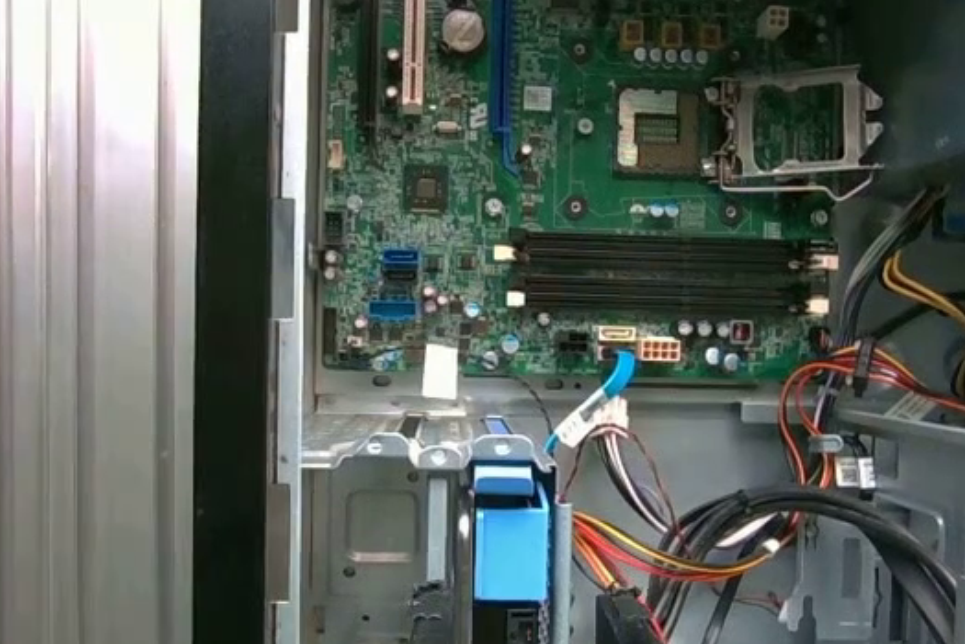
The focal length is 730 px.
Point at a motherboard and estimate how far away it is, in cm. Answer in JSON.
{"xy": [601, 129], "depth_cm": 34.5}
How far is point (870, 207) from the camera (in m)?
0.361
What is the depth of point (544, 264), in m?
0.340
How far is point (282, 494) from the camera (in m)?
0.193
